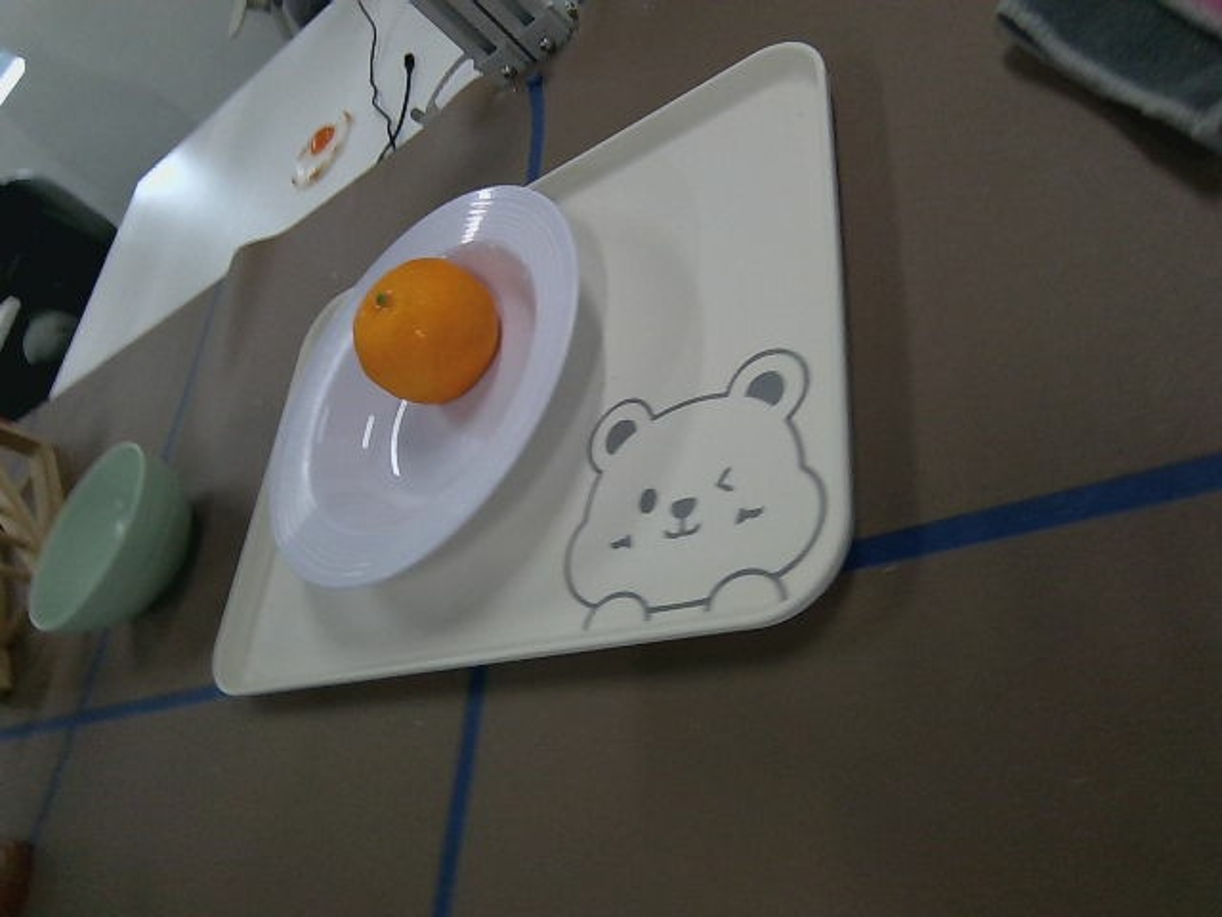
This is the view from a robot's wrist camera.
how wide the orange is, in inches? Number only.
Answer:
2.6
